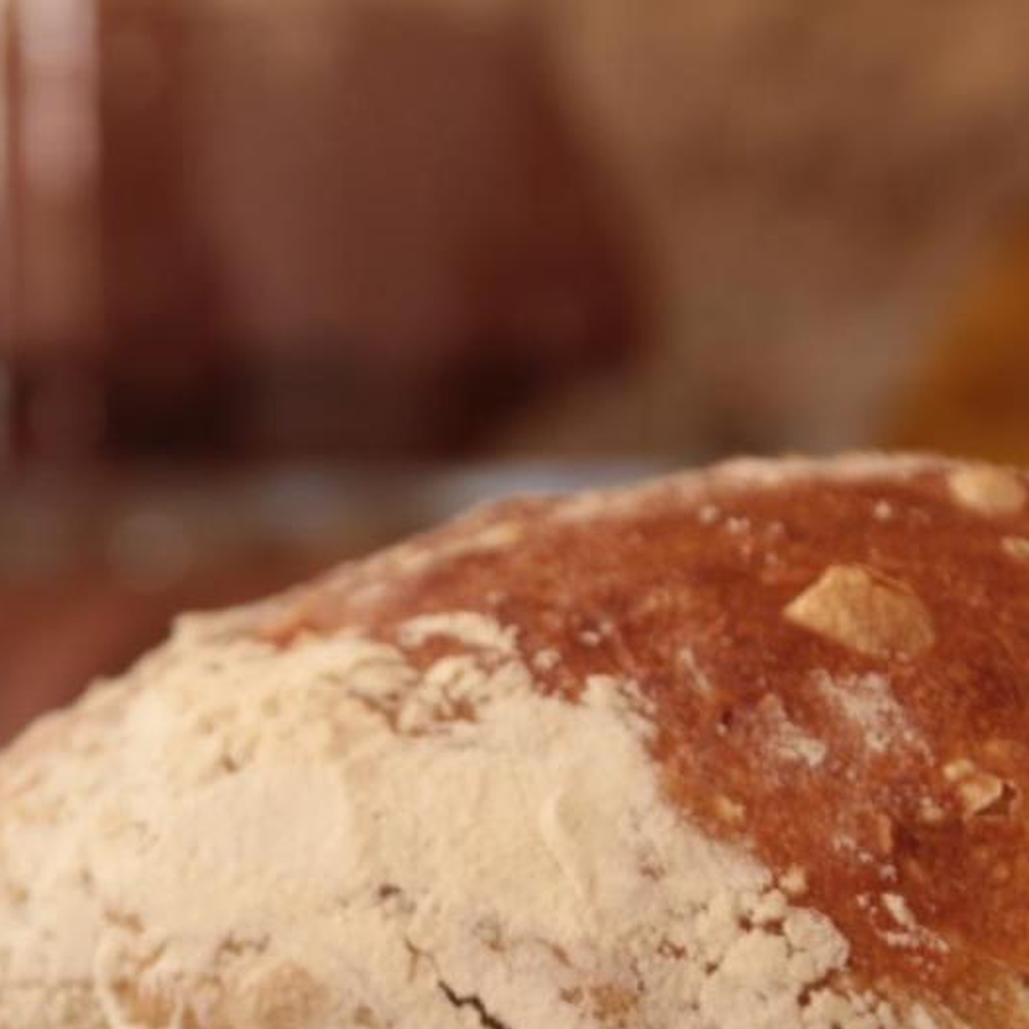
The length of the bread crumb fragment @ (861, 614) is about 1.6 centimetres.
The Euclidean distance from the crusty bread loaf @ (553, 1020) to the bread crumb fragment @ (861, 614) measures 5.9 centimetres.
